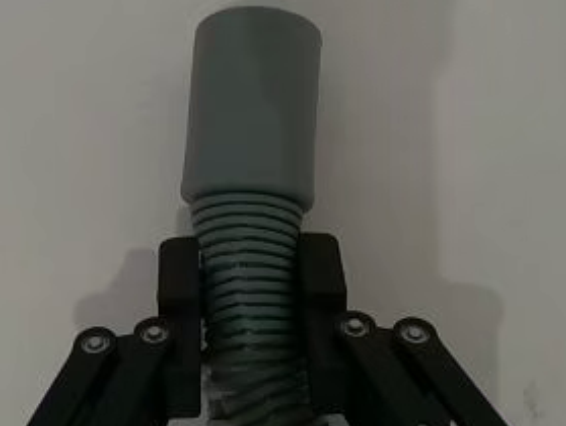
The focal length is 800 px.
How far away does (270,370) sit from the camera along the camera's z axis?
16.4cm

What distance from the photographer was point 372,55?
0.183 meters

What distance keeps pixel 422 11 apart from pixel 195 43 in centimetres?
5.2

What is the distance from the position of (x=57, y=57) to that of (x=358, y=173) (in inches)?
3.06

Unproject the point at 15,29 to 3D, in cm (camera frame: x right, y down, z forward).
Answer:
(-6.7, -4.6, 19.2)

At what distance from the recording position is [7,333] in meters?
0.182

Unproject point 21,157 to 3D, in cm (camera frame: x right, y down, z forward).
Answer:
(-6.3, -1.3, 18.7)

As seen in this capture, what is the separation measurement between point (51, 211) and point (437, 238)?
8.8 cm

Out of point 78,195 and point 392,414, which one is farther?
point 78,195

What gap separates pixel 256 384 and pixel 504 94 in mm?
83

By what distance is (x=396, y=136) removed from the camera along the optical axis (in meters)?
0.180

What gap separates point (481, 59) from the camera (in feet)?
0.592

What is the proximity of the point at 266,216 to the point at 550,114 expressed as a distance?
0.065 meters

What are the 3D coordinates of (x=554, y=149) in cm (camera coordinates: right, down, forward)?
(5.8, -1.4, 17.6)

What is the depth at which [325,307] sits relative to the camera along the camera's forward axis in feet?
0.539

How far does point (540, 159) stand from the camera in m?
0.176

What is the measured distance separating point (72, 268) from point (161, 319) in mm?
35

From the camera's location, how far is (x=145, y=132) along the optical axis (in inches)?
7.31

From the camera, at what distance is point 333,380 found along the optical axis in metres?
0.154
